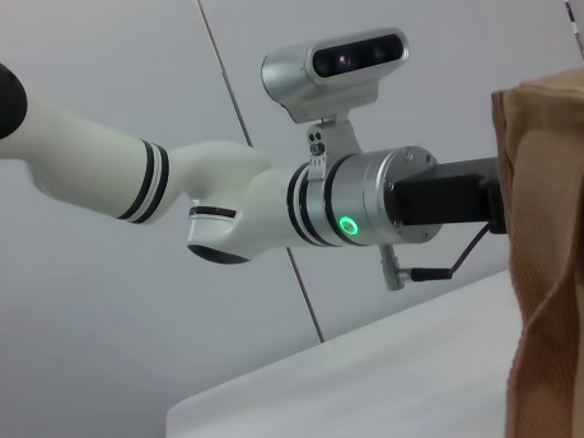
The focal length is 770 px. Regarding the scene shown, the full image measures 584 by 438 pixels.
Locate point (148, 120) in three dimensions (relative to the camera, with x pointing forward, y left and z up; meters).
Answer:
(0.842, 0.158, 0.109)

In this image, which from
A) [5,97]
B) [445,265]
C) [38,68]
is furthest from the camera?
[445,265]

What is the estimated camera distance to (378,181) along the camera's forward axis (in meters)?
0.499

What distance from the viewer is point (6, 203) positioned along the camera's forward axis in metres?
0.819

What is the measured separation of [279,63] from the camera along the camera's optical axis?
504 millimetres

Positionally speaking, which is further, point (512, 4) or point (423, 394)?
point (512, 4)

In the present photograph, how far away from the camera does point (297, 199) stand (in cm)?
55.0

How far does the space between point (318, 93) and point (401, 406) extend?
0.956 ft

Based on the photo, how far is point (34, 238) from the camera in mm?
827

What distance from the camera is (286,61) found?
1.636 ft

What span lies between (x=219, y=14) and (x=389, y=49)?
1.294 feet

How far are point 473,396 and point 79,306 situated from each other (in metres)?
0.437

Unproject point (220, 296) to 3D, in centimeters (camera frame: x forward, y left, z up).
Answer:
(87.7, 8.1, -8.8)

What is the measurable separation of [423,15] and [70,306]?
522 mm

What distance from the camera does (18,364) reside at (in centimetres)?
83.3

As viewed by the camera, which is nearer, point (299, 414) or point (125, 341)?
point (299, 414)

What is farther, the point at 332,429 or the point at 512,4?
the point at 512,4

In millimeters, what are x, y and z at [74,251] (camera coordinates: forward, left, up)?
(837, 238, -36)

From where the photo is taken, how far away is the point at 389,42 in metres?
0.504

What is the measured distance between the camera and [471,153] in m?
0.935

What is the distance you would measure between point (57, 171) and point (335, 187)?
0.619 ft

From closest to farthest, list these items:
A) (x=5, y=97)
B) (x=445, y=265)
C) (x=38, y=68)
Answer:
(x=5, y=97), (x=38, y=68), (x=445, y=265)

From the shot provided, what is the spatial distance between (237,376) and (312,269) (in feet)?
0.491
